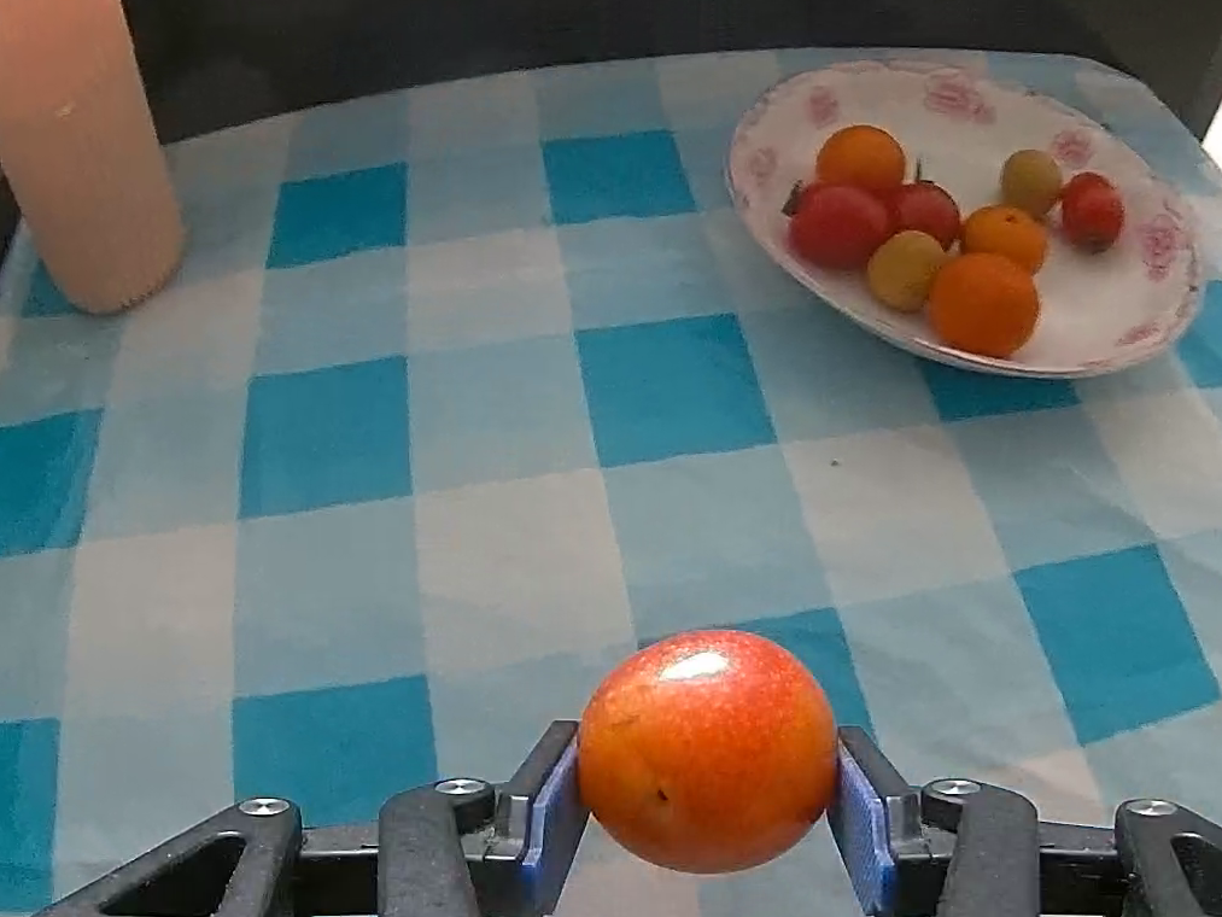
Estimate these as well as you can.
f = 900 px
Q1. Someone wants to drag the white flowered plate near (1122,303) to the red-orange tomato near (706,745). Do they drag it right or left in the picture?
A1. left

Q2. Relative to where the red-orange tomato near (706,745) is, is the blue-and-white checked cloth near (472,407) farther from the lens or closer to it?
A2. farther

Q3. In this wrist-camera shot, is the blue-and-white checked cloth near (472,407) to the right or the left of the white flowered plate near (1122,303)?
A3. left

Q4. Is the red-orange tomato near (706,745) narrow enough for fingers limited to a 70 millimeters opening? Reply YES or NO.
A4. YES

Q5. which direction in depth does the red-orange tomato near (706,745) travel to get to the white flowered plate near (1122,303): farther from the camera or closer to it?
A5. farther

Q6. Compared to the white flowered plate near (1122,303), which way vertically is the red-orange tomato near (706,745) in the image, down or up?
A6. down

